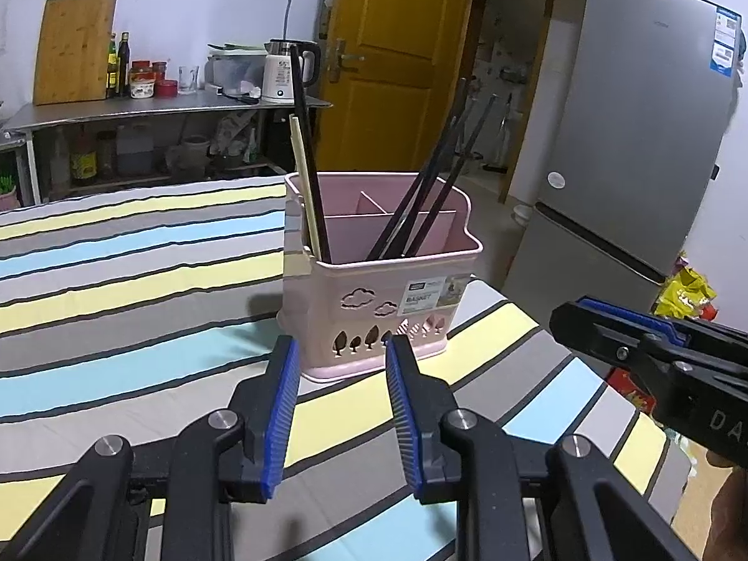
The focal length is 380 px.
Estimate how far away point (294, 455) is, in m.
0.230
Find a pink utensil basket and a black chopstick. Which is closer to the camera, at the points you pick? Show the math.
Pink utensil basket: at (341, 307), depth ≈ 26.9 cm
Black chopstick: at (424, 225), depth ≈ 29.6 cm
Compare the depths: 26.9 < 29.6
Closer to the camera: pink utensil basket
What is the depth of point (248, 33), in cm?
151.3
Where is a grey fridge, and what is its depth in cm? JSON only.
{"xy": [629, 169], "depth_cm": 82.0}
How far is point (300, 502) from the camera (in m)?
0.199
